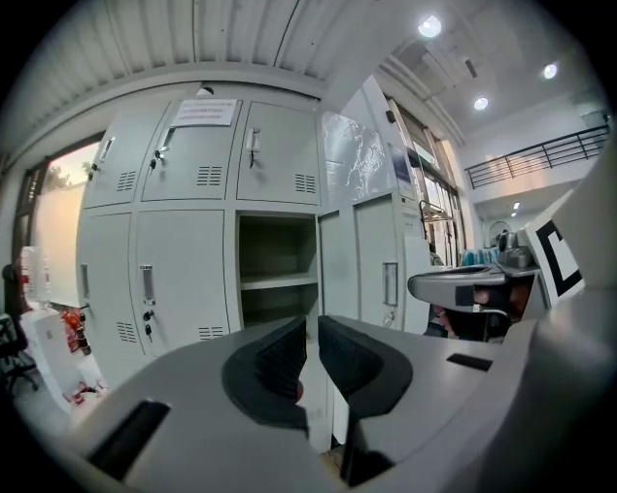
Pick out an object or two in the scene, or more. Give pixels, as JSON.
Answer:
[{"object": "open locker", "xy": [276, 270]}]

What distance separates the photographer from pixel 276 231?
80.3 cm

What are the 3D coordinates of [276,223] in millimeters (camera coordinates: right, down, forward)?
(-156, -112, 701)

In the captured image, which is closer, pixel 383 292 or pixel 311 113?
pixel 383 292

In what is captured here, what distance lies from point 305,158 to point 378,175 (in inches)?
17.05

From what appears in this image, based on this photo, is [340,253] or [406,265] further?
[340,253]

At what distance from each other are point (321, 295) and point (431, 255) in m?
1.57

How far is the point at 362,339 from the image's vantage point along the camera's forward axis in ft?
0.21

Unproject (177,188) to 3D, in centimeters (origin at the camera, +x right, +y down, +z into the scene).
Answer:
(-35.7, -15.7, 30.6)

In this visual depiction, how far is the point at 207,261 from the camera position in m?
0.33

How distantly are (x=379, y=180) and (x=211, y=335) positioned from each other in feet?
3.00

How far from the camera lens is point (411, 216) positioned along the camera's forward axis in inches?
56.67

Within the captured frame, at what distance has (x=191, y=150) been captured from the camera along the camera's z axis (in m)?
0.32

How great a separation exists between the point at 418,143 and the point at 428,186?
1287mm

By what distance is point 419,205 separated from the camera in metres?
1.54

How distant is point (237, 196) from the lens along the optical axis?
0.37 meters

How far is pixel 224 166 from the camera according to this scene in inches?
14.09

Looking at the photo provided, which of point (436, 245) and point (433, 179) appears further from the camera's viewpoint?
point (433, 179)
